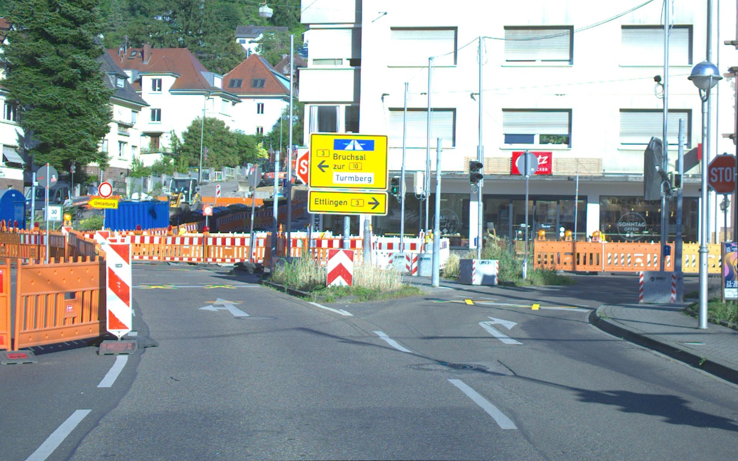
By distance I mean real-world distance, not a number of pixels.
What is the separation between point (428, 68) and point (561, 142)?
558 cm

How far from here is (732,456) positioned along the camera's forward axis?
8.91m

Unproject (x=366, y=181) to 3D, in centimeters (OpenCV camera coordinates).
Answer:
(0, -95, 2824)

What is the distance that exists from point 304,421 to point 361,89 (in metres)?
40.1

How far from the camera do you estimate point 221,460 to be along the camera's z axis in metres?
8.51

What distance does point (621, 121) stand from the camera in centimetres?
4709

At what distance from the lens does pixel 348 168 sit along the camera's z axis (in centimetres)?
2826

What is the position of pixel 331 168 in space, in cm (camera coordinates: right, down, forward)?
(-74, -122, 2826)

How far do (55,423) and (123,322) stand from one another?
18.9 ft

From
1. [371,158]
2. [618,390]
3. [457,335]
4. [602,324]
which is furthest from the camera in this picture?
[371,158]

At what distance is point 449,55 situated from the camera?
48.6m

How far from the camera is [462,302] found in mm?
25875

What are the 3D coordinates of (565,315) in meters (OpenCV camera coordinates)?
(3.42, 1.54, 22.64)

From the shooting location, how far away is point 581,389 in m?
12.4

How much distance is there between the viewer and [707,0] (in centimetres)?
4649

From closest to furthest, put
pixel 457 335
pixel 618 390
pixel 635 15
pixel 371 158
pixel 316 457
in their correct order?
1. pixel 316 457
2. pixel 618 390
3. pixel 457 335
4. pixel 371 158
5. pixel 635 15

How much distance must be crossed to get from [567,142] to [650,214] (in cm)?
394

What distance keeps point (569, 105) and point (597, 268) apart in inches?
334

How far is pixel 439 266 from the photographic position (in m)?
36.3

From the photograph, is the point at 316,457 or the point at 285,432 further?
the point at 285,432

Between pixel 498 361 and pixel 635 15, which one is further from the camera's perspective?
pixel 635 15

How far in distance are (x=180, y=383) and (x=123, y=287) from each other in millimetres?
3288
